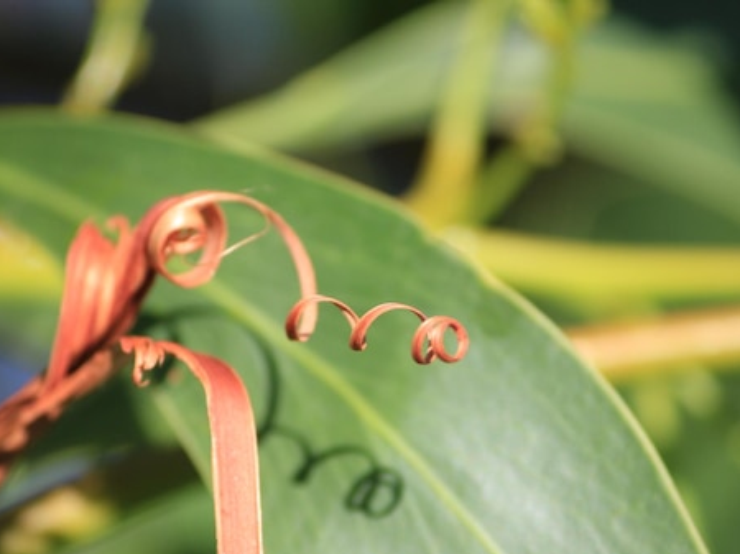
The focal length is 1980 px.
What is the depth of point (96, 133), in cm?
26.5
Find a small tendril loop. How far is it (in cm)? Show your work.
Pixel: (359, 327)
Edge pixels: (288, 313), (469, 342)
Size in pixels = sqrt((469 - 288)**2 + (342 - 313)**2) = 183 px
True size ~ 2.0 cm
Distance = focal length * true size / size in pixels = 1980 * 2.0 / 183 = 21.6 cm
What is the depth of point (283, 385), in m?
0.236
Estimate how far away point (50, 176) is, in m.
0.267
